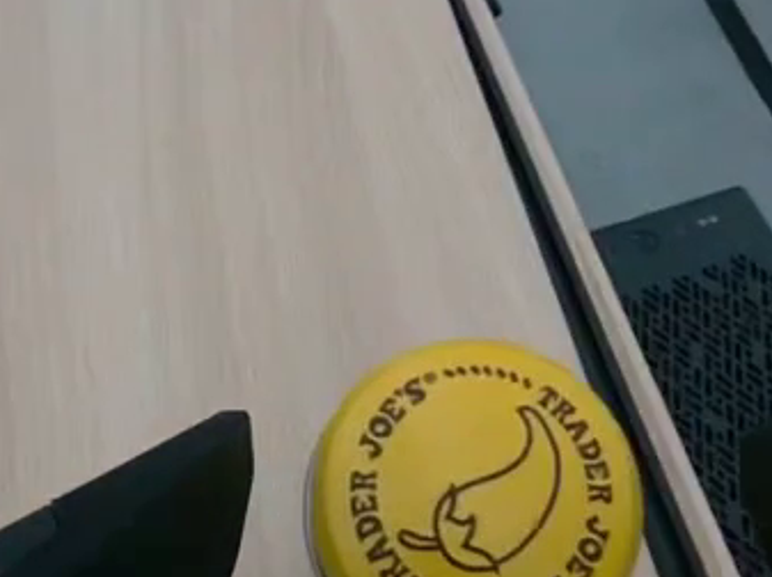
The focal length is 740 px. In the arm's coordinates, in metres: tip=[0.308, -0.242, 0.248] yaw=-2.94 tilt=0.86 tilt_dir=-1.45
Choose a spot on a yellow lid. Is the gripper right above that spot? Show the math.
Yellow lid: at (477, 504)
Going straight down, the gripper lands at: (503, 450)
Error right in the picture ≈ -0.005 m
Error up in the picture ≈ -0.008 m
Picture right, in the arm's axes = (cos(yaw), sin(yaw)) = (cos(-2.94), sin(-2.94)) = (-0.980, -0.200)
Picture up, in the arm's axes = (-sin(yaw), cos(yaw)) = (0.200, -0.980)
Move = error right × picture right + error up × picture up = -0.005 × (-0.980, -0.200) + (-0.008) × (0.200, -0.980) = (0.003, 0.009) m
Goal = tip + move = (0.308, -0.242) + (0.003, 0.009) = (0.311, -0.233) m
Length of the move = √(0.003² + 0.009²) = 0.009 m
Lined up (within 0.02 m)? 0.009 < 0.02, so yes
